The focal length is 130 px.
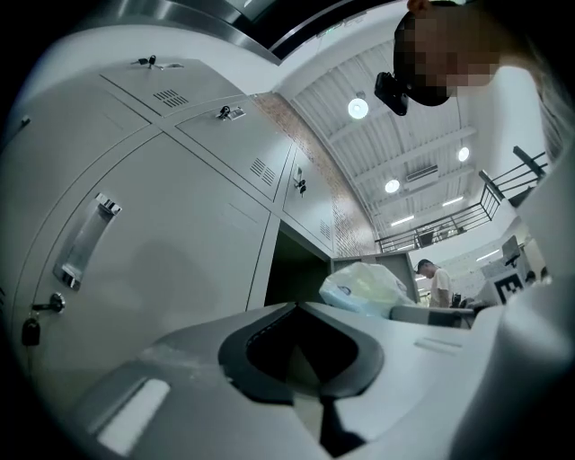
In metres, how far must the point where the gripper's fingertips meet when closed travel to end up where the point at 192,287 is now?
0.126

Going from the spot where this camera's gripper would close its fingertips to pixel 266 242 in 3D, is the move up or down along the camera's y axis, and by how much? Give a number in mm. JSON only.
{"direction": "up", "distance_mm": 34}

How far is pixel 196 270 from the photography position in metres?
0.145

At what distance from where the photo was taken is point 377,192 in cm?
438.9

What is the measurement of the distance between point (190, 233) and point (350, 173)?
489.9 cm

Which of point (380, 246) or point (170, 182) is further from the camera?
point (380, 246)

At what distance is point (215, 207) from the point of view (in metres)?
0.193

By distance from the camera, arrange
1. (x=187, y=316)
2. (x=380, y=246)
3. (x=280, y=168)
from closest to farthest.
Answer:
(x=187, y=316) < (x=280, y=168) < (x=380, y=246)

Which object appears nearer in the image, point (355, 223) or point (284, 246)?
point (284, 246)

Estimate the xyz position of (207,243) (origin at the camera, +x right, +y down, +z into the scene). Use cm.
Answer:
(-11.1, 1.7, 16.8)

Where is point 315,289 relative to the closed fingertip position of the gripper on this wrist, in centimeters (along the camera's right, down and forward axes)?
(7.9, 14.0, 31.4)

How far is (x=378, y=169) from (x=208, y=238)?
16.735ft

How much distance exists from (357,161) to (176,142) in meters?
4.777

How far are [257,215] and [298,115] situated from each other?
12.320ft

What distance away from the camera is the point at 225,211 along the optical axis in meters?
0.205

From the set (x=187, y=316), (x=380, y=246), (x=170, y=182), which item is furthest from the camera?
(x=380, y=246)

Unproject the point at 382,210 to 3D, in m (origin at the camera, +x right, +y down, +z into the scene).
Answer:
(3.692, -0.834, 4.770)

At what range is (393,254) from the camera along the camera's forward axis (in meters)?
0.358

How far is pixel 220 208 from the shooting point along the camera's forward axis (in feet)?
0.655

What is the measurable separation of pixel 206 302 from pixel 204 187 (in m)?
0.167

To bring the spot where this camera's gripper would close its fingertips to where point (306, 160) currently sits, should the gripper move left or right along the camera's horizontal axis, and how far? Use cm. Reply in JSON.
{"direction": "right", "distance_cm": 7.3}

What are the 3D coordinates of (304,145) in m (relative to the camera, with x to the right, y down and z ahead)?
(0.232, -1.371, 1.954)

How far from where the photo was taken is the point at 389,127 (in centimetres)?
275.8

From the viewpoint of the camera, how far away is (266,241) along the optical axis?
251mm

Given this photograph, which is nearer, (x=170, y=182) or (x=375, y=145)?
(x=170, y=182)

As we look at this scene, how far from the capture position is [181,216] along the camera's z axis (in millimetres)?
150

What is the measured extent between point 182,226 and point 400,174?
5636 millimetres
